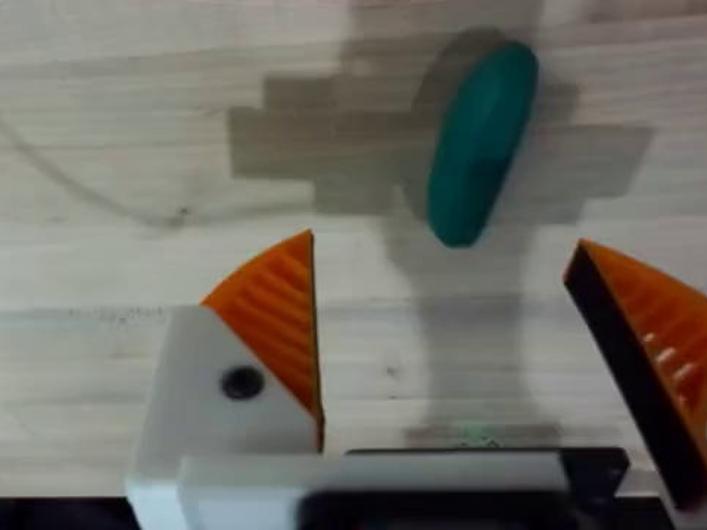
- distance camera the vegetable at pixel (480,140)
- 208 mm
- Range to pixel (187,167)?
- 240 mm
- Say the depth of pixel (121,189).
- 244 mm
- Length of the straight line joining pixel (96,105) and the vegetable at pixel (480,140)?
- 162 mm
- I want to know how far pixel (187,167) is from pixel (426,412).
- 192 mm
